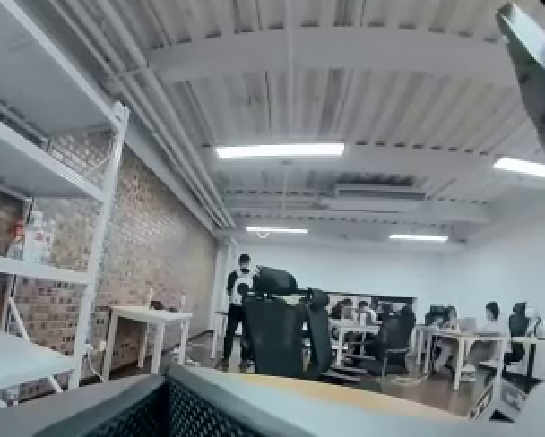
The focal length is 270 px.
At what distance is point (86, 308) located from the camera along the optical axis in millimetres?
971

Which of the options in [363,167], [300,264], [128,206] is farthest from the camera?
[300,264]

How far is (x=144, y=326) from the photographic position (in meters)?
2.579

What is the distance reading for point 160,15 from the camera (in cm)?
159.0

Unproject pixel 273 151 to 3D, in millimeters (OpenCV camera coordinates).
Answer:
(23, -613, 2548)

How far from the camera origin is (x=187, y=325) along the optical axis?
2.596 m

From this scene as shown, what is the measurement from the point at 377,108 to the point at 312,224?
2842 millimetres

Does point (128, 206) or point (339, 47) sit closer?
point (339, 47)

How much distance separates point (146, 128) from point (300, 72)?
1.589 m

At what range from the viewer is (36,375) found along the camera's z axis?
645 millimetres

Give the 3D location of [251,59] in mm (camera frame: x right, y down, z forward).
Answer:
(-81, -1111, 1825)

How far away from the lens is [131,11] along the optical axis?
4.906 ft

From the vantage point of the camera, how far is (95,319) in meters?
1.776

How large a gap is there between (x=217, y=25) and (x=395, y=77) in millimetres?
1505

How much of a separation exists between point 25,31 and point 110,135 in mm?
1502

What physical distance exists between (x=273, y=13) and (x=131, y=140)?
162.2 cm

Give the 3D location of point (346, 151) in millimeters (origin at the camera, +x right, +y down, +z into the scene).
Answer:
(894, -785, 3365)

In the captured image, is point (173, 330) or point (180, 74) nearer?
point (180, 74)

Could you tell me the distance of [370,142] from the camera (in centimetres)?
328.9

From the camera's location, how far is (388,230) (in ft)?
17.318

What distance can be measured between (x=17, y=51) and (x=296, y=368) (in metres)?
2.097

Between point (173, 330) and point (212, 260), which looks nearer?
point (173, 330)

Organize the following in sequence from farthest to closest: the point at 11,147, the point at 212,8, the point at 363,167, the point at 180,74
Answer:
1. the point at 363,167
2. the point at 180,74
3. the point at 212,8
4. the point at 11,147
